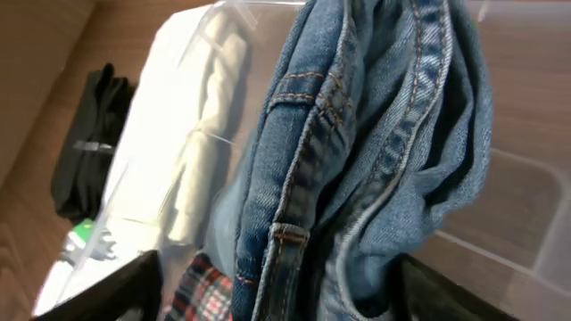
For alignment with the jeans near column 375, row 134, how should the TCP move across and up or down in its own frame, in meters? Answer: Move 0.028 m right and 0.041 m up.
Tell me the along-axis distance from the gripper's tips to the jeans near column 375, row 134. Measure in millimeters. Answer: Something like 12 mm.
